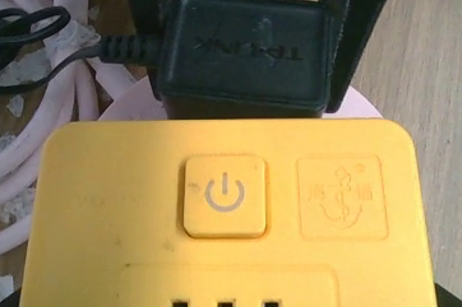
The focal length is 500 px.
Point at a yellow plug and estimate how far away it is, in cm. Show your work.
Pixel: (226, 271)
Opposite edges: (24, 272), (430, 272)
Span in the image = 430 − 24 = 406 px
Real span ≈ 5.7 cm
Distance from the camera = focal length × real span ÷ span in the image = 500 × 5.7 ÷ 406 = 7.0 cm
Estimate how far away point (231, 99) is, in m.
0.099
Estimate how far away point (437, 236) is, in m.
0.172
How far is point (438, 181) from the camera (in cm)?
17.6
